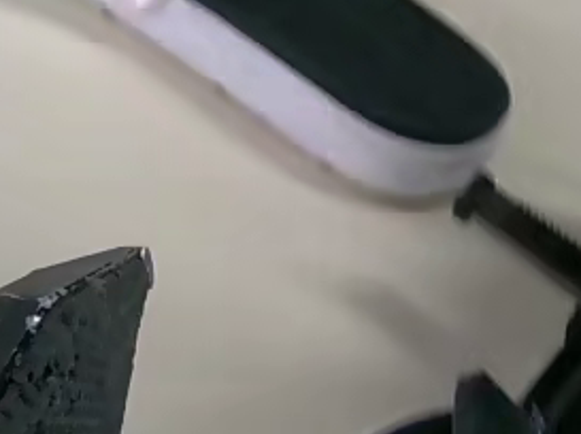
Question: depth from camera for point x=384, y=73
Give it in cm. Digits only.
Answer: 27.4

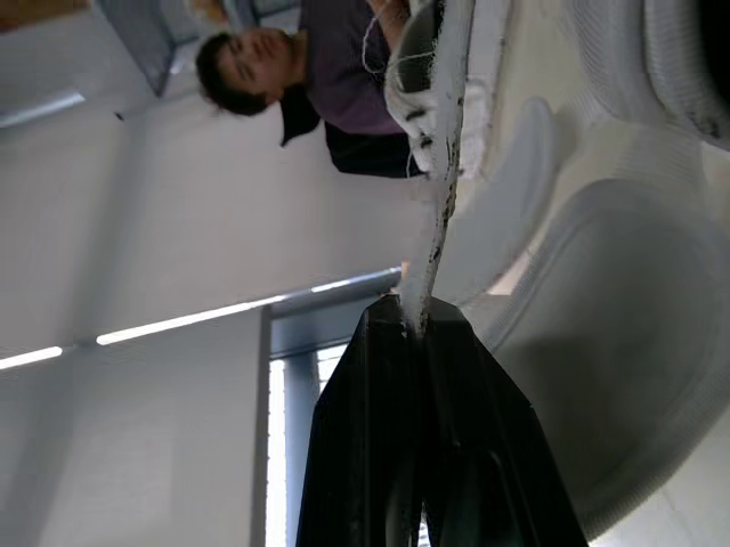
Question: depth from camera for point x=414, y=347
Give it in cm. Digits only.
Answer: 7.5

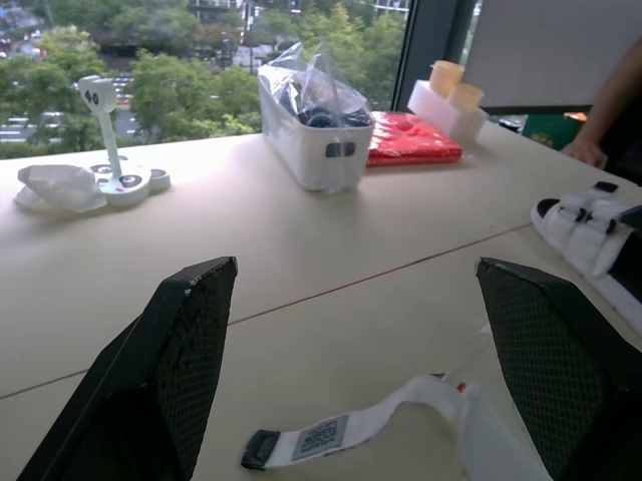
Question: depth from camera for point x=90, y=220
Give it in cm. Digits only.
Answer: 39.9

